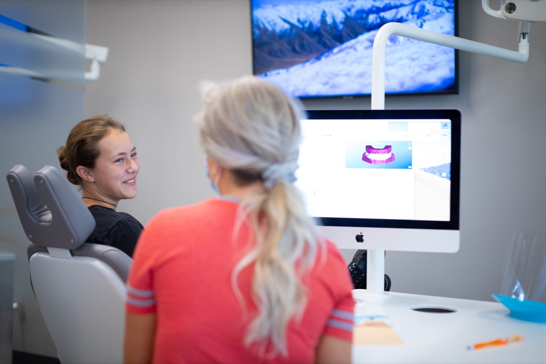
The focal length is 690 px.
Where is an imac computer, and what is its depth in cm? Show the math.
Position in the image: (384, 178)
Edges: (300, 152), (457, 201)
Apparent size = sqrt((457 - 300)^2 + (201 - 152)^2) = 164 px
True size ≈ 41.9 cm
Depth = focal length * true size / apparent size = 690 * 41.9 / 164 = 176.3 cm
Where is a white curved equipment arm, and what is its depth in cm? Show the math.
Position in the image: (379, 100)
Edges: (366, 290), (484, 0)
Apparent size = sqrt((484 - 366)^2 + (290 - 0)^2) = 313 px
True size ≈ 85.2 cm
Depth = focal length * true size / apparent size = 690 * 85.2 / 313 = 187.8 cm
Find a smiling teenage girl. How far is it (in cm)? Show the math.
Position in the image: (103, 177)
Edges: (89, 118), (130, 256)
Apparent size = sqrt((130 - 89)^2 + (256 - 118)^2) = 144 px
True size ≈ 40.2 cm
Depth = focal length * true size / apparent size = 690 * 40.2 / 144 = 192.6 cm
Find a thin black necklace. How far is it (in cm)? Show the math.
Position in the image: (100, 201)
Edges: (81, 197), (117, 205)
Apparent size = sqrt((117 - 81)^2 + (205 - 197)^2) = 37 px
True size ≈ 10.3 cm
Depth = focal length * true size / apparent size = 690 * 10.3 / 37 = 192.1 cm
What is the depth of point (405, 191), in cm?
175.4
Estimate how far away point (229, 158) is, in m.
1.219
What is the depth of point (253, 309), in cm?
119.0
